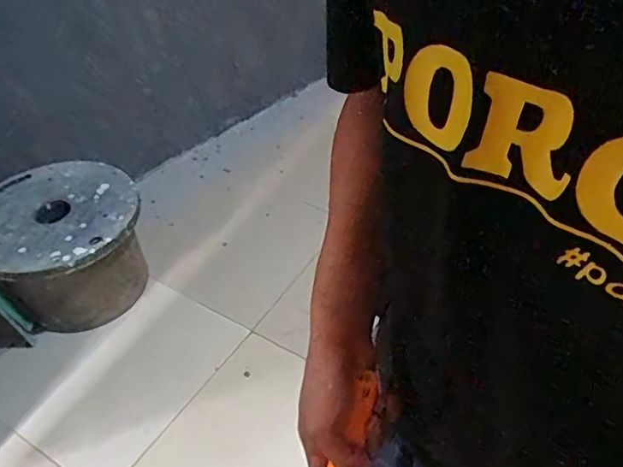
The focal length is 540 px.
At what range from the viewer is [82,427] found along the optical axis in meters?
1.559

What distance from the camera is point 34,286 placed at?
1565mm

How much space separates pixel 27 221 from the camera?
162.8cm

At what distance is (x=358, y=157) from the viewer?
48.7 centimetres

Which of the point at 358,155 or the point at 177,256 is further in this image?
the point at 177,256

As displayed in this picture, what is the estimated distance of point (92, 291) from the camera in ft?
5.721

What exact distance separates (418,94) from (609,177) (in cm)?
10.0

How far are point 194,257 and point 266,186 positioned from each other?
46.3 centimetres

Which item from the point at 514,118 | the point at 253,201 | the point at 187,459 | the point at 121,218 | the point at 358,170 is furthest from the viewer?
the point at 253,201

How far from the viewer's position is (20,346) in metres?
1.691

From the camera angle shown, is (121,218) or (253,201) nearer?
(121,218)

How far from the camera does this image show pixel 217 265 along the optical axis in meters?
2.039

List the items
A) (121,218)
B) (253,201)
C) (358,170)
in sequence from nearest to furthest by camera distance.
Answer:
(358,170) < (121,218) < (253,201)

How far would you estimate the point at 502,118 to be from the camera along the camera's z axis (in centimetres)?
23.6

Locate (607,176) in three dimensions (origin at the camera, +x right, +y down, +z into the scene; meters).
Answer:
(0.121, -0.023, 0.213)

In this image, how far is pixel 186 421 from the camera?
1.493m

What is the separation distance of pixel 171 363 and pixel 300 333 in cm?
46.2

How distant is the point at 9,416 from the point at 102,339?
319 millimetres

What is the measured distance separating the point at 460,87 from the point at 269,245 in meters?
1.970

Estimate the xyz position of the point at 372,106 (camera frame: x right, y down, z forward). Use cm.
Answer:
(5.5, -11.5, 48.2)

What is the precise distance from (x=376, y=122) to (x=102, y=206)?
1.363m

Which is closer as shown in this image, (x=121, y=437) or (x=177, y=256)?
(x=121, y=437)

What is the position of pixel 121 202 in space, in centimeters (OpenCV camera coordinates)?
(-57.9, -9.6, 167.2)
